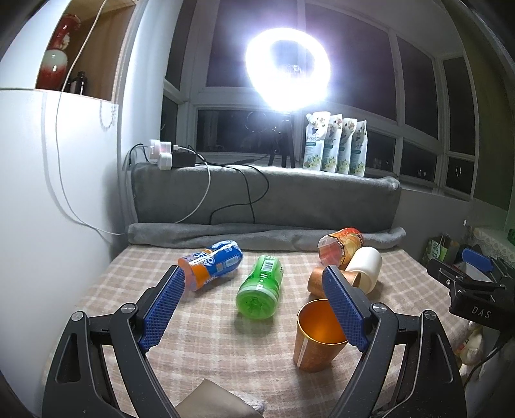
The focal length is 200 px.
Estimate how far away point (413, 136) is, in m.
1.189
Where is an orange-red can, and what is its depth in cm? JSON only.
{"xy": [340, 246], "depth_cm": 39.7}
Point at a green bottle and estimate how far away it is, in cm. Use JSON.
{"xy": [261, 288], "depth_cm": 27.4}
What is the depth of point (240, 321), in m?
0.282
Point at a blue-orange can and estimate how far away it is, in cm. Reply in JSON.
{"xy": [211, 265], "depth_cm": 34.5}
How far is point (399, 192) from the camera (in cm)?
53.2
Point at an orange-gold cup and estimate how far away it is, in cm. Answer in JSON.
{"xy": [317, 334], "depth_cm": 21.9}
